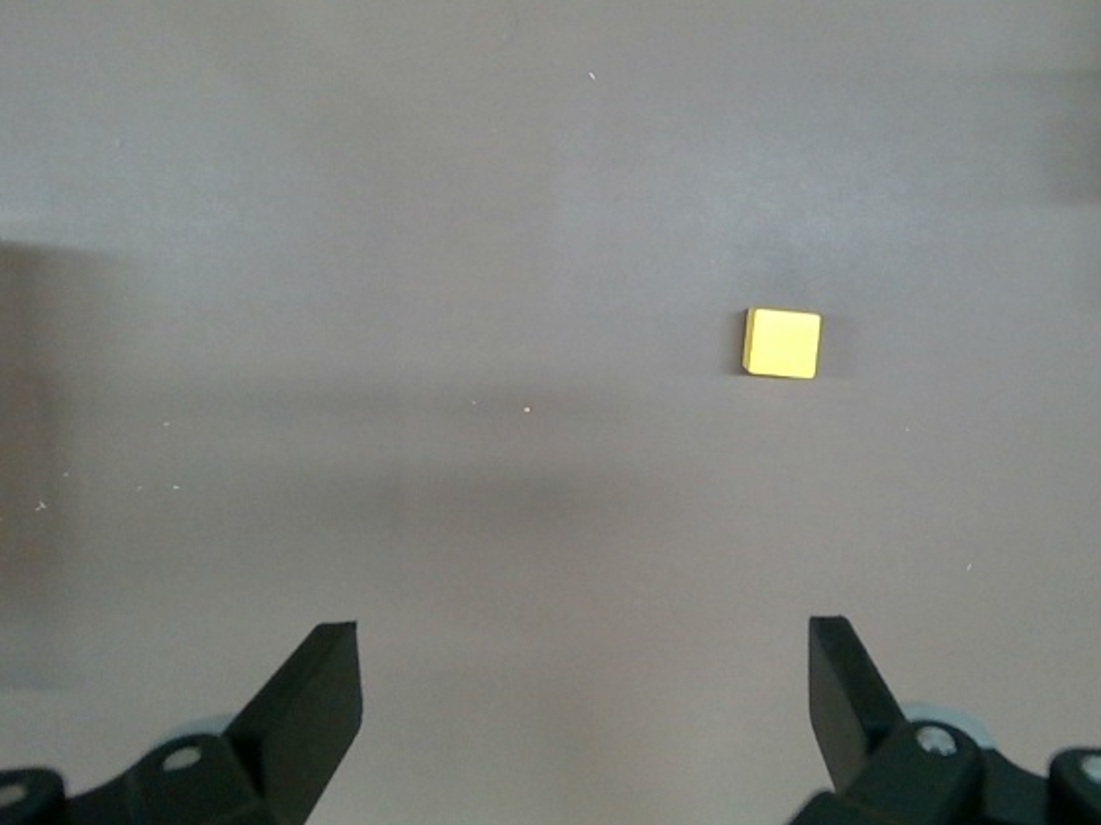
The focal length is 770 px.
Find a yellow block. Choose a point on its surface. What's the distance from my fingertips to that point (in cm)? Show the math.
Where the fingertips would meet: pixel (585, 633), depth: about 16.4 cm
Yellow block: pixel (780, 337), depth: about 57.6 cm
Ahead = object depth - fingertip depth = 57.6 - 16.4 = 41.2 cm
Right of the fingertips: about 12.1 cm
Down from the fingertips: about -7.3 cm
Straight-line distance = sqrt(ahead^2 + right^2 + down^2) = sqrt(41.2^2 + 12.1^2 + (-7.3)^2) = 43.6 cm
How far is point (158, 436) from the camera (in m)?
0.65
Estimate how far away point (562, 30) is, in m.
0.61
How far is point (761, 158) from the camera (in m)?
0.61
